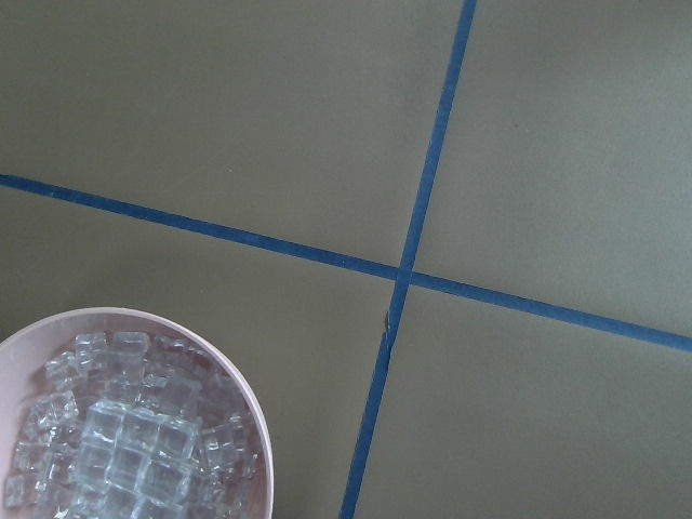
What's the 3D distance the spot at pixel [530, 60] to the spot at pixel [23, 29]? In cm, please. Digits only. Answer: 42.1
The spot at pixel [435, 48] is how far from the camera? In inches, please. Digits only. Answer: 15.7
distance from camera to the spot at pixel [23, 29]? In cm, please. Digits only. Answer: 42.1
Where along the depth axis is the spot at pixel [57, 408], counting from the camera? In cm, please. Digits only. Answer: 33.3
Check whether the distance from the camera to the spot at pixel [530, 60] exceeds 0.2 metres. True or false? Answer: true
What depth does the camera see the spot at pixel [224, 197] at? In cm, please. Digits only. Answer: 39.6
